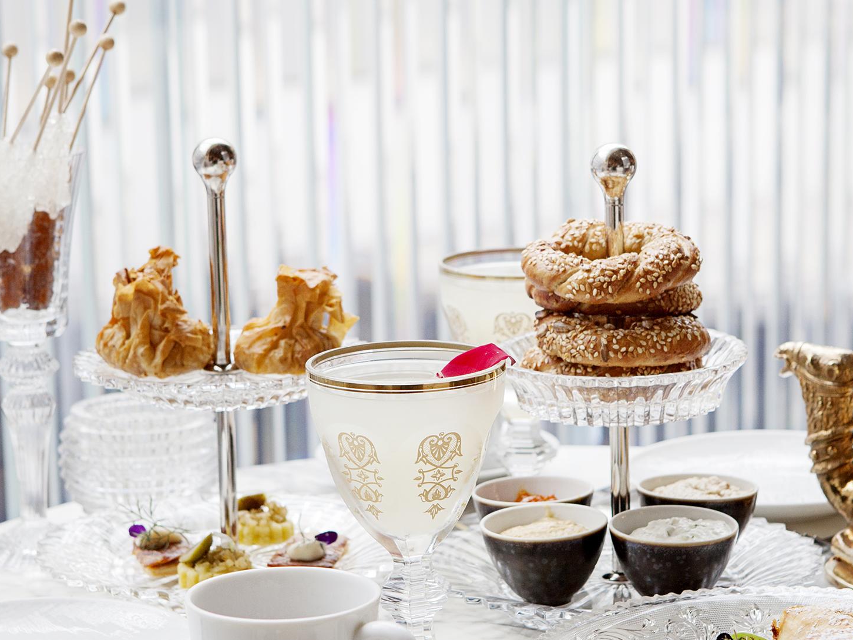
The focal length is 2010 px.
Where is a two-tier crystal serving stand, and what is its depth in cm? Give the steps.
Position in the image: (623, 392)
Opposite edges: (619, 144), (623, 578)
Size in the image = √((623 − 619)² + (578 − 144)²) = 434 px
Physical size ≈ 23.2 cm
Depth = focal length × physical size / size in the image = 2010 × 23.2 / 434 = 107.4 cm
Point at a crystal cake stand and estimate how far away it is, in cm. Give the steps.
Position in the image: (222, 367)
Opposite edges: (207, 138), (222, 530)
Size in the image = √((222 − 207)² + (530 − 138)²) = 392 px
Physical size ≈ 21.6 cm
Depth = focal length × physical size / size in the image = 2010 × 21.6 / 392 = 110.8 cm
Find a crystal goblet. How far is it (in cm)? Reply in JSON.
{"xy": [407, 468], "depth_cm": 93.8}
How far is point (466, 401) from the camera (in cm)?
93.1
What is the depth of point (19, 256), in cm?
115.0
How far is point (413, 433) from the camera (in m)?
0.930
